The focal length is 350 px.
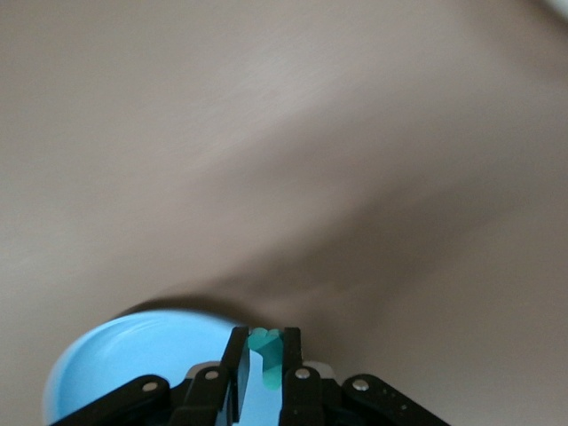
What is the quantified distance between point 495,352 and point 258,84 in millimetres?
247

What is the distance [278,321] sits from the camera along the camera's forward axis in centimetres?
24.8

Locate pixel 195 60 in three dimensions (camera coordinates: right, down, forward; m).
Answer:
(-0.055, -0.095, 0.208)

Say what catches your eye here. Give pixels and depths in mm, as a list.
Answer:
- blue plate (134, 355): 254 mm
- teal letter (271, 355): 147 mm

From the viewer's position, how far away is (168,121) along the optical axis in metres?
0.218

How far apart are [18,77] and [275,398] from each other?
0.279 meters

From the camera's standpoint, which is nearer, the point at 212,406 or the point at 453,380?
the point at 212,406

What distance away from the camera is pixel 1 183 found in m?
0.234

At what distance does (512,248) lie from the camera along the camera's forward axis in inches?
8.88

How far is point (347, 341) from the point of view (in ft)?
0.818

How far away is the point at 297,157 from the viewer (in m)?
0.219

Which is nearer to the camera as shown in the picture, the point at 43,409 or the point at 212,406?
the point at 212,406

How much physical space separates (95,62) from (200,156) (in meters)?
0.085

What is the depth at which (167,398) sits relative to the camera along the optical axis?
0.360ft

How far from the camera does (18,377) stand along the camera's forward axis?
27.4cm

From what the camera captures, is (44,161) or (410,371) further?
(410,371)

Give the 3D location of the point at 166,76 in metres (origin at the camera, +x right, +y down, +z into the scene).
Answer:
(-0.074, -0.087, 0.211)

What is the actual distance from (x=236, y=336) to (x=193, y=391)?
0.044 meters
